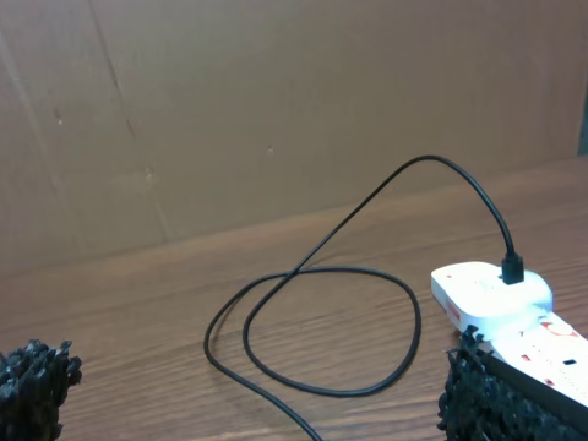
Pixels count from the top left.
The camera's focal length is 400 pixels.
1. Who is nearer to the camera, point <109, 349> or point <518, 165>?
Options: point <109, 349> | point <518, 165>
point <109, 349>
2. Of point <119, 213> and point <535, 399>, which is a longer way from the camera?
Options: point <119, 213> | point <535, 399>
point <119, 213>
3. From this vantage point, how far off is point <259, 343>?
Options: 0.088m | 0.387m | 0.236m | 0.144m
0.387m
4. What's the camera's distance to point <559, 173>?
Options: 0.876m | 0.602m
0.602m
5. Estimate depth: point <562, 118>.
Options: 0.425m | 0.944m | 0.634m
0.634m
